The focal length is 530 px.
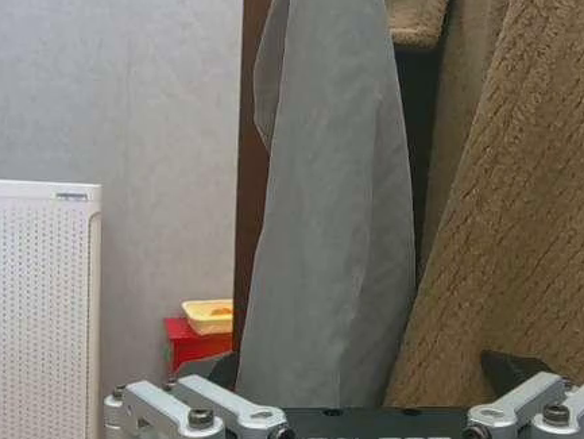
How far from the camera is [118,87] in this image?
1.76m

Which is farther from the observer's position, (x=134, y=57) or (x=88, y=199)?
(x=134, y=57)

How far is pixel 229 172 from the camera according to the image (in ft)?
6.26

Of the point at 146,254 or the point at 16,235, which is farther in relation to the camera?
the point at 146,254

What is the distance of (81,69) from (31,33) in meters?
0.16

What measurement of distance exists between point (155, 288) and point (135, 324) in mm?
140

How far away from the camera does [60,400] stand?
1385 millimetres

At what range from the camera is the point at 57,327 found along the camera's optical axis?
4.505 ft

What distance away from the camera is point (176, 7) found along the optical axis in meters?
1.80

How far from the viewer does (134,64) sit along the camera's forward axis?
177.3 cm

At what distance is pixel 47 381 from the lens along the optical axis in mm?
1374

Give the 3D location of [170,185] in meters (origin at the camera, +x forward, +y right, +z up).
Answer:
(1.844, -0.408, 0.112)

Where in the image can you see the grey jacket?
(332,177)

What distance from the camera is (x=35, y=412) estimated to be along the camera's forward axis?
1.37 meters

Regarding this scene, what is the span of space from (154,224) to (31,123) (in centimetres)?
47.5

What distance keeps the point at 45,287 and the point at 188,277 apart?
58.7 centimetres

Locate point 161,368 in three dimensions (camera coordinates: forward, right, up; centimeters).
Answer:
(188.0, -45.6, -52.1)
